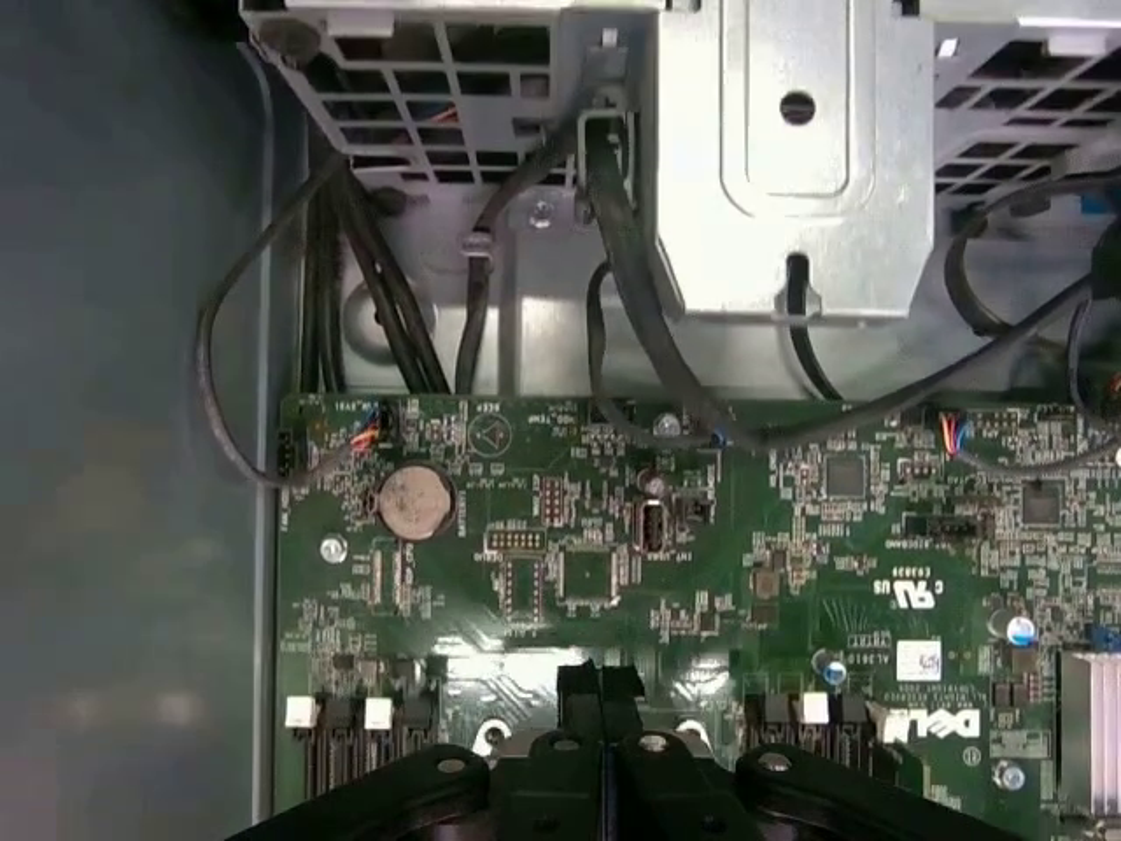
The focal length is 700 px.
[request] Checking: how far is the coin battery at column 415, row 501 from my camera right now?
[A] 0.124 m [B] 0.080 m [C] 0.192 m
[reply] [C] 0.192 m
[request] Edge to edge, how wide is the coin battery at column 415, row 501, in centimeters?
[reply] 2.1 cm
